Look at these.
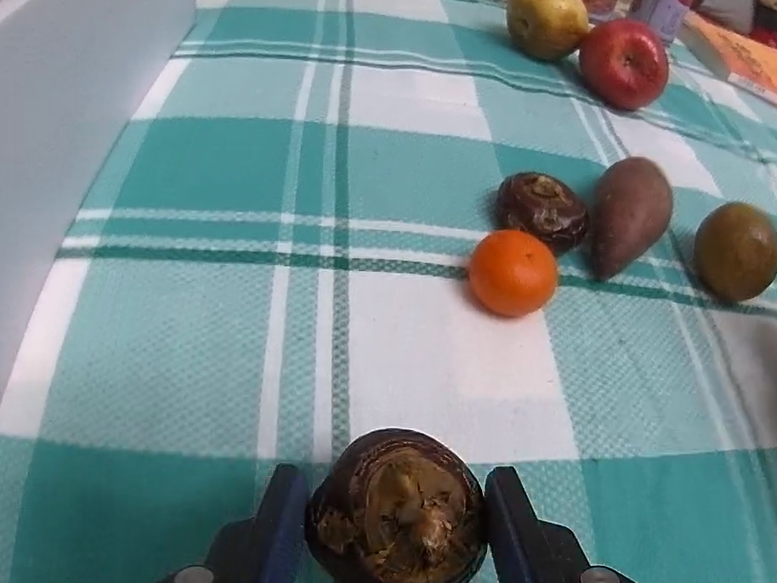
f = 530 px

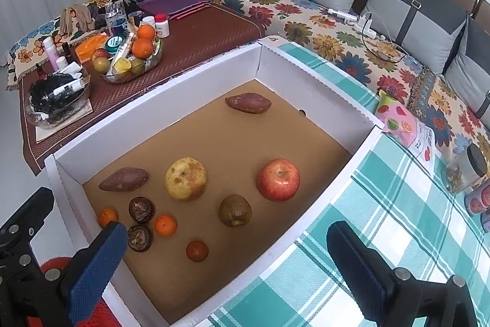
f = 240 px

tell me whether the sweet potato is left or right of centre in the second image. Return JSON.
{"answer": "left"}
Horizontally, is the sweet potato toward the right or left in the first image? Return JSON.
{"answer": "right"}
